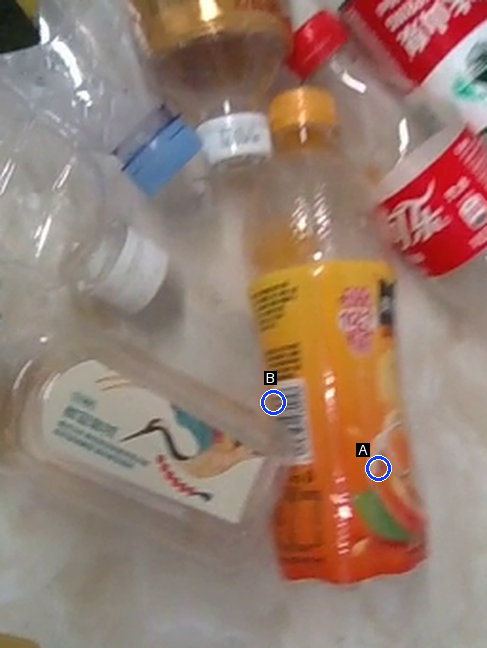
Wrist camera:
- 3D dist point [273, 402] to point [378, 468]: 4.9 cm
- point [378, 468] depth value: 28.2 cm
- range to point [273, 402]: 30.1 cm
